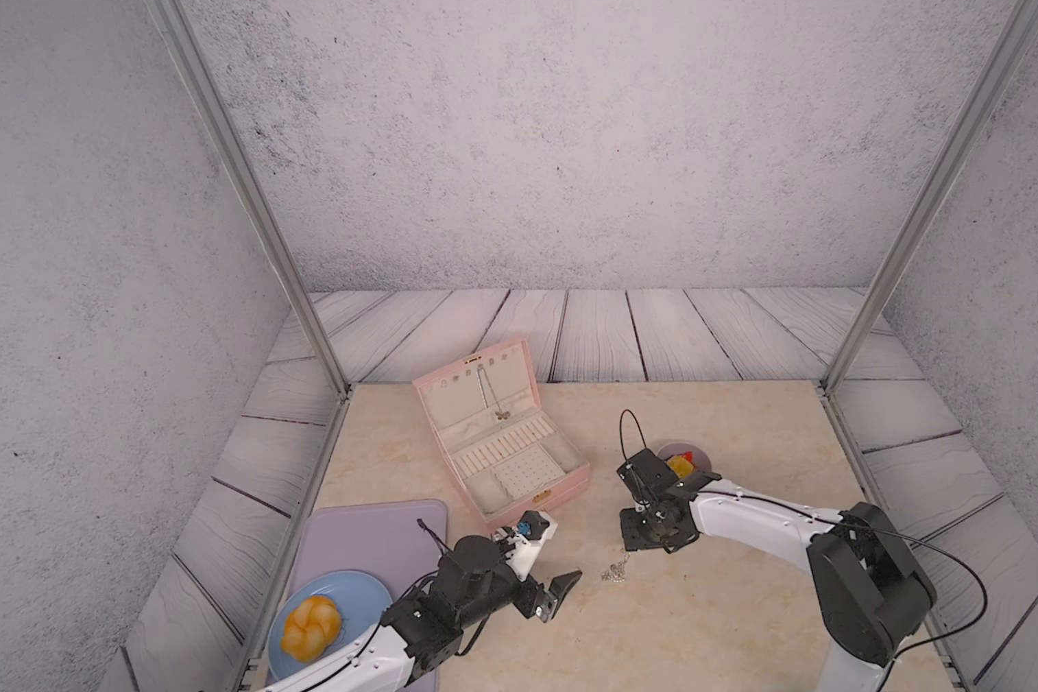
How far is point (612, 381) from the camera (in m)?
1.267
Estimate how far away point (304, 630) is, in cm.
83.1
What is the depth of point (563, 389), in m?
1.241
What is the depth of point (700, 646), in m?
0.849
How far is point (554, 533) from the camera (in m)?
0.707
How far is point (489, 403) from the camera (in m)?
1.023
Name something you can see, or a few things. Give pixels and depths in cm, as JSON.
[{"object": "pink jewelry box", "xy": [504, 457], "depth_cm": 101.8}, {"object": "silver butterfly necklace", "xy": [481, 371], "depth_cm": 97.8}]
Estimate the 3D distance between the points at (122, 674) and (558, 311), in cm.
90.9
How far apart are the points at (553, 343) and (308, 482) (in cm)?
61.7
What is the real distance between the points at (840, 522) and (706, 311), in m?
0.688
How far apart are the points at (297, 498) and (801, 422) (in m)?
1.108
